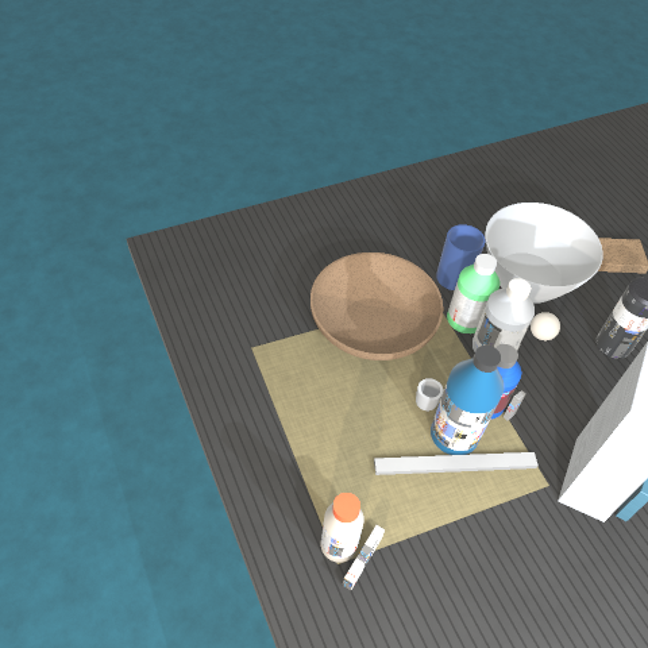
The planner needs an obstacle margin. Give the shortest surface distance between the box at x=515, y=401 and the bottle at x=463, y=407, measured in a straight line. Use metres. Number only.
0.04
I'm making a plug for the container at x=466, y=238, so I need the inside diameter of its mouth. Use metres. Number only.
0.05
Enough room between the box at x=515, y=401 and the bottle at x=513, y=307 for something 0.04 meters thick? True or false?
true
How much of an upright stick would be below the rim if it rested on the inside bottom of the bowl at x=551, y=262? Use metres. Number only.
0.08
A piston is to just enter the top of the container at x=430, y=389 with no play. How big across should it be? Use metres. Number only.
0.03
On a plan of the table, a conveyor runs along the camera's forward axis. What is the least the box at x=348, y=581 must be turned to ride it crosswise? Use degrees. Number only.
58
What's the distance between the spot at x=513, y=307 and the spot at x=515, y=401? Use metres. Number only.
0.13
